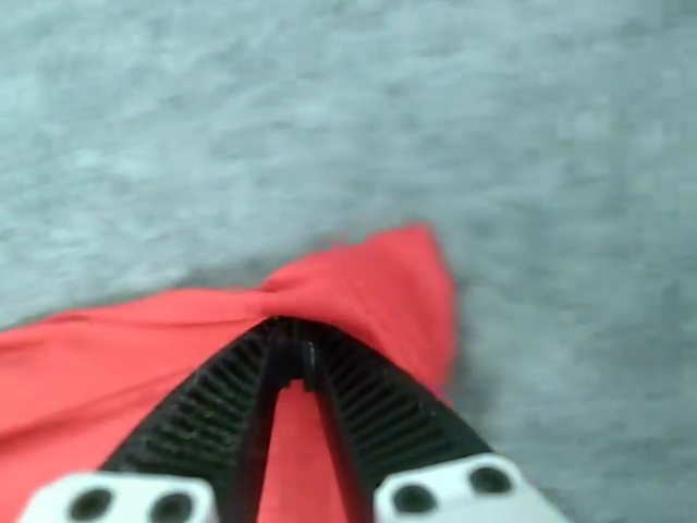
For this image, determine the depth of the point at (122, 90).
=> 12.4 cm.
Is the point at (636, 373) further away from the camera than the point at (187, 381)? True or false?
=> True.
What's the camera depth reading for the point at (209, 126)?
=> 12.4 cm.
